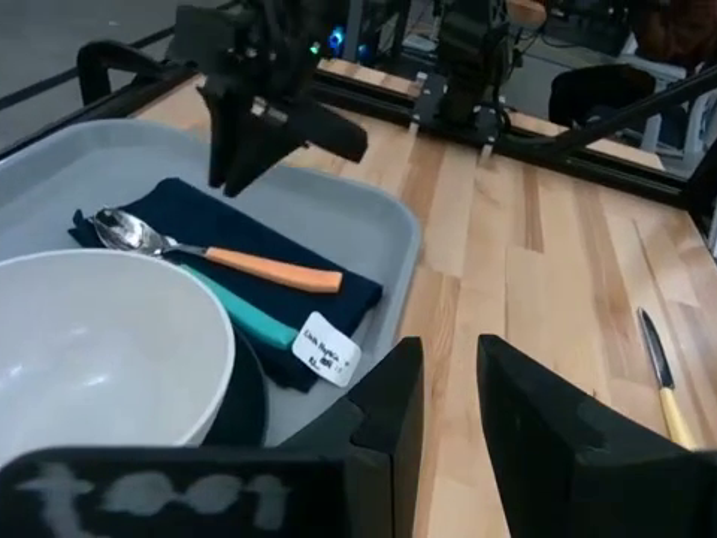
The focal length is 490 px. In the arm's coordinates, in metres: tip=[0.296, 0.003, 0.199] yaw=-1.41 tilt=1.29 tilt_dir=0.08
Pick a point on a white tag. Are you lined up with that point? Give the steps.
White tag: at (321, 351)
Going straight down, the gripper lands: below the image
Offset right in the image ≈ -0.030 m
Offset up in the image ≈ 0.165 m
Image right, in the arm's axes = (cos(yaw), sin(yaw)) = (cos(-1.41), sin(-1.41)) = (0.160, -0.987)
Image up, in the arm's axes = (-sin(yaw), cos(yaw)) = (0.987, 0.160)
Move = offset right × image right + offset up × image up = -0.030 × (0.160, -0.987) + 0.165 × (0.987, 0.160) = (0.158, 0.056) m
New position = tip + move = (0.296, 0.003) + (0.158, 0.056) = (0.454, 0.059) m
Distance to move = √(0.158² + 0.056²) = 0.168 m
Lined up (within 0.02 m)? 0.168 ≥ 0.02, so no
